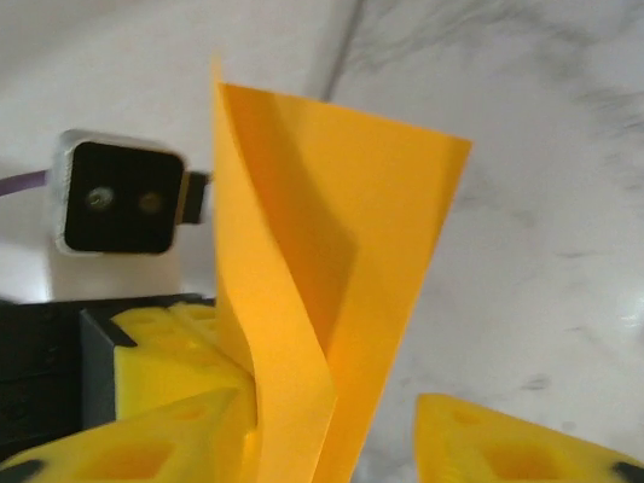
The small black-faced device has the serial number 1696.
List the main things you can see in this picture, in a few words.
Orange sheet, yellow gripper fingers, small black-faced device, marbled surface
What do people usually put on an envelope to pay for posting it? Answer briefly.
A postage stamp
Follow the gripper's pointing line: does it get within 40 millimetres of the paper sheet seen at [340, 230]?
yes
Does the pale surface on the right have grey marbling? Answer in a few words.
Yes, it does.
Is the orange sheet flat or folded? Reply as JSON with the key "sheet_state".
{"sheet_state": "folded"}
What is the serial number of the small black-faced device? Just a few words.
1696
